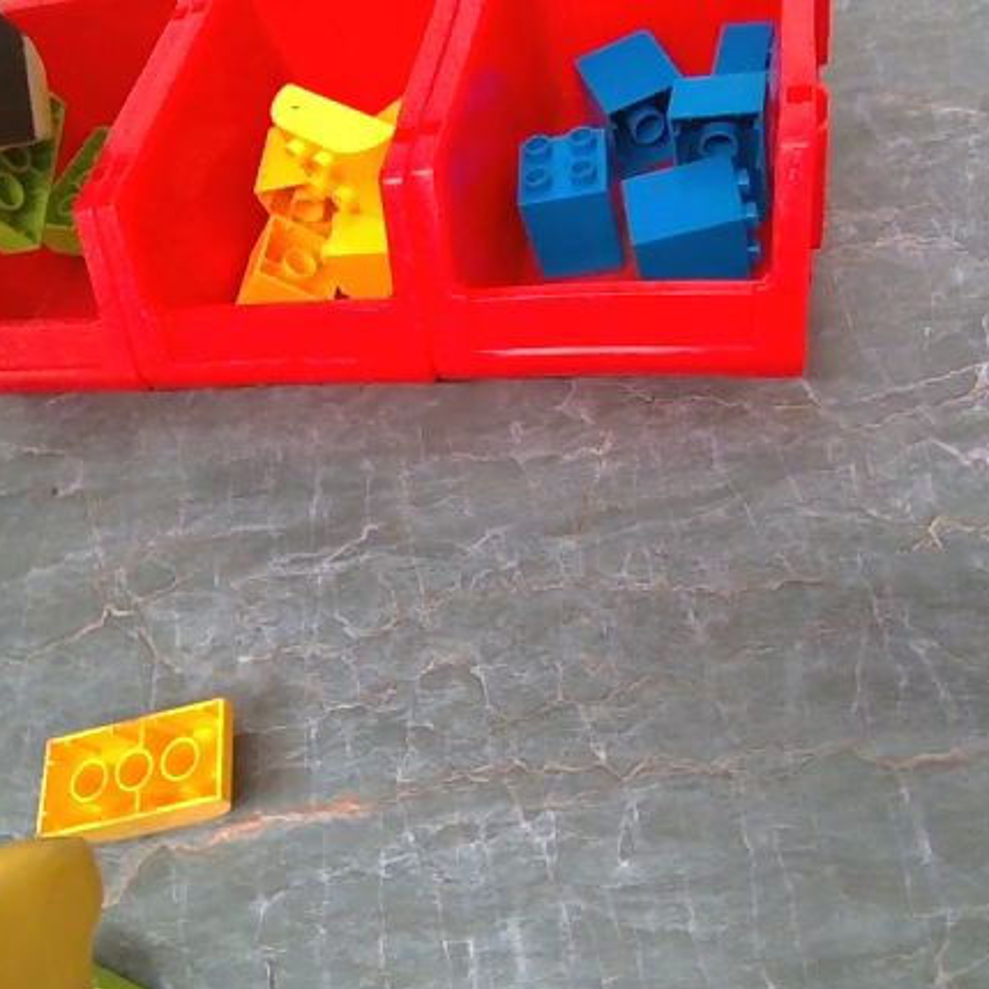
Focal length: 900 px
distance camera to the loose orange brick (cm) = 28
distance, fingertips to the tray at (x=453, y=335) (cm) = 23
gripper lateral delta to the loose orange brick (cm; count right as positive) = -13
